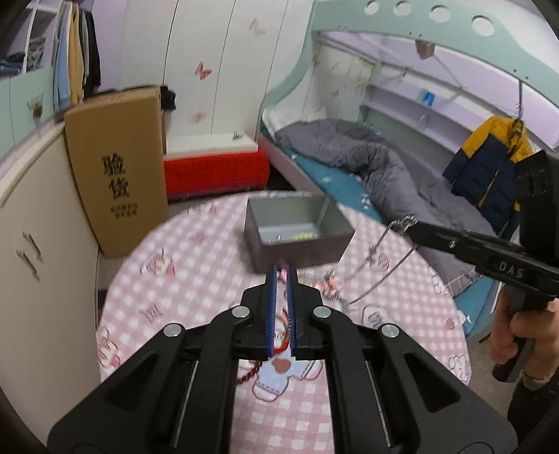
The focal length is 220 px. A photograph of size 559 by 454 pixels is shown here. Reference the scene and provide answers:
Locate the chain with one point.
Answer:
[371,256]

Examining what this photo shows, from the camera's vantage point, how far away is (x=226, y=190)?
60.50 inches

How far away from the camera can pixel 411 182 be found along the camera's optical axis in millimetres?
955

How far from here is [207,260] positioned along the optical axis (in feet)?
0.996

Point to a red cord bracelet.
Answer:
(251, 372)

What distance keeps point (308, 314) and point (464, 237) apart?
14.0 cm

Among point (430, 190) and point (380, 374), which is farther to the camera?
point (430, 190)

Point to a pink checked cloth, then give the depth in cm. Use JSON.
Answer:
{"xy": [194, 286], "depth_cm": 26.8}

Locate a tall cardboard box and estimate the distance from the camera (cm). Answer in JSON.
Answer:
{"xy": [116, 166], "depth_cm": 71.4}

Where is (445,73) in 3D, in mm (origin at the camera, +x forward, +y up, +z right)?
(1097, 1271, 1411)

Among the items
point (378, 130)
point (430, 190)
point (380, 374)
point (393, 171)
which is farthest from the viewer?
point (378, 130)

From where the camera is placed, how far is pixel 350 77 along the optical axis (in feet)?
5.418

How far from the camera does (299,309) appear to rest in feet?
0.275

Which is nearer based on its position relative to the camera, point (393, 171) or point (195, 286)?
point (195, 286)

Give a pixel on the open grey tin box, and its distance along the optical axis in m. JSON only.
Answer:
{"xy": [297, 256], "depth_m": 0.296}

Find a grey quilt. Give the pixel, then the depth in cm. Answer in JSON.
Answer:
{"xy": [368, 166], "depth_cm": 119.3}

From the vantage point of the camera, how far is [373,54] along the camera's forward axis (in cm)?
149.2

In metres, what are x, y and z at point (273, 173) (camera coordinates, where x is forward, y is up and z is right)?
(1.830, 0.457, -0.052)

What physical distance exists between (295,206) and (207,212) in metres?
0.157

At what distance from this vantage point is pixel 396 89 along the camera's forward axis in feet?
5.124

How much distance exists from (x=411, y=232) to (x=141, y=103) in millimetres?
901

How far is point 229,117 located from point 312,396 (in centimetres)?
171.0

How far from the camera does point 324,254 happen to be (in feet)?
1.039
